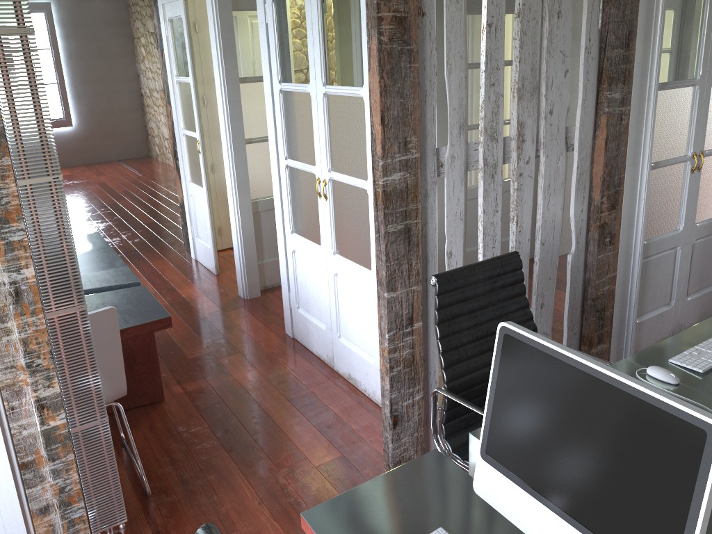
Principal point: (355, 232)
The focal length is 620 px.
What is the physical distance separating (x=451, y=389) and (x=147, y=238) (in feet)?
15.9

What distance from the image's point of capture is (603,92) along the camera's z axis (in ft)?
9.41

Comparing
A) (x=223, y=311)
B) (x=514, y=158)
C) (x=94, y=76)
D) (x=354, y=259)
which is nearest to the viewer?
(x=514, y=158)

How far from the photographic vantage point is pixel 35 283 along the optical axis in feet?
5.88

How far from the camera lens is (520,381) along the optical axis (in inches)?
51.0

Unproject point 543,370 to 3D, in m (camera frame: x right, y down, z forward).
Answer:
(0.38, 0.28, 1.24)

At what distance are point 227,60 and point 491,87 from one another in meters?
2.25

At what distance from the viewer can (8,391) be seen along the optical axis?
1.82 meters

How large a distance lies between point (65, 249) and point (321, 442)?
5.35ft

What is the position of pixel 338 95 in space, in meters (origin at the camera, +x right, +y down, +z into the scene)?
(-0.09, -0.66, 2.97)

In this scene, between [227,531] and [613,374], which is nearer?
[613,374]

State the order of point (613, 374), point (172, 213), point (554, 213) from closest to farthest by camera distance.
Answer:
point (613, 374) → point (554, 213) → point (172, 213)

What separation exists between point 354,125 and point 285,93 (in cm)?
72

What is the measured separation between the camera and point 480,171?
8.52 ft

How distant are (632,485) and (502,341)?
0.37 metres

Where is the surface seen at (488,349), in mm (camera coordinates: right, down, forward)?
(484, 427, 2251)

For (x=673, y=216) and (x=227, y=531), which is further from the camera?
(x=673, y=216)

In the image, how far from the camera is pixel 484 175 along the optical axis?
8.53 ft

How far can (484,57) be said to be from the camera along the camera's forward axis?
246 centimetres

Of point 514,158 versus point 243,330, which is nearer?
point 514,158

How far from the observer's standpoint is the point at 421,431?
2.68 meters

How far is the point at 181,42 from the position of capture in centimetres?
480

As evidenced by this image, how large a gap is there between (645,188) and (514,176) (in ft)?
2.92
